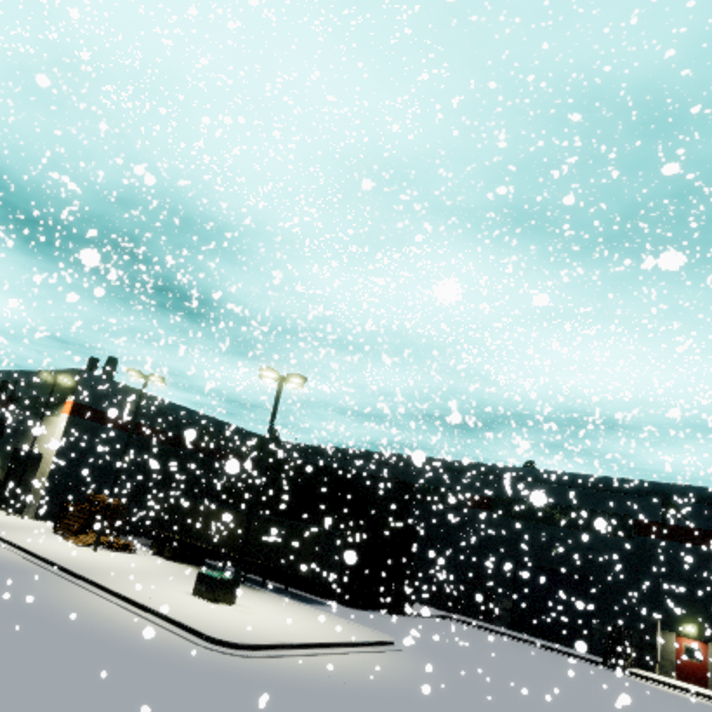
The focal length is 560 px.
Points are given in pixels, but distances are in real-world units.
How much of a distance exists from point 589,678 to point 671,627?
9.10 metres

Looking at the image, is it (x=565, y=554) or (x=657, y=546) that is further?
(x=565, y=554)

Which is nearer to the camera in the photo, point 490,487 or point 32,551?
point 32,551

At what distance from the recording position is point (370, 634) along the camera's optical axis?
2387cm

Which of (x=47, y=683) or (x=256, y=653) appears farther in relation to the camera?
(x=256, y=653)

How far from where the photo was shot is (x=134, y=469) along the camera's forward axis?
42.6m

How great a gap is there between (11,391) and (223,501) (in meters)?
21.0

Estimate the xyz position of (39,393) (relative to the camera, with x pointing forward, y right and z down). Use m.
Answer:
(42.11, -25.74, 3.16)

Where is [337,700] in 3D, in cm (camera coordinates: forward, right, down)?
(1450, -59, 894)

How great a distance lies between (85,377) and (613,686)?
3662 cm

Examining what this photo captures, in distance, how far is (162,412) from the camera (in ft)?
147

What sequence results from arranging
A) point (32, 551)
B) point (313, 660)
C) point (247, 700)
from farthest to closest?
point (32, 551), point (313, 660), point (247, 700)

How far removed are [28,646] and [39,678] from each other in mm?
2044

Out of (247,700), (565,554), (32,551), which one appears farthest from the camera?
(565,554)

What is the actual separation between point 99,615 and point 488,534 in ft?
102

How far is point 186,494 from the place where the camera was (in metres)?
46.8

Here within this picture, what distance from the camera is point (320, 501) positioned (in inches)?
1471

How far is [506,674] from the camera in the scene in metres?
24.1

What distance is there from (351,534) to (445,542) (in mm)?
10825

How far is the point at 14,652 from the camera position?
38.6 feet

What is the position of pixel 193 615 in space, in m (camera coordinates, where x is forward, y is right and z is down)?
(18.86, -5.76, 9.07)

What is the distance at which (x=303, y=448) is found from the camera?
53658 mm

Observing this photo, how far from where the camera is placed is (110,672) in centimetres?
1209
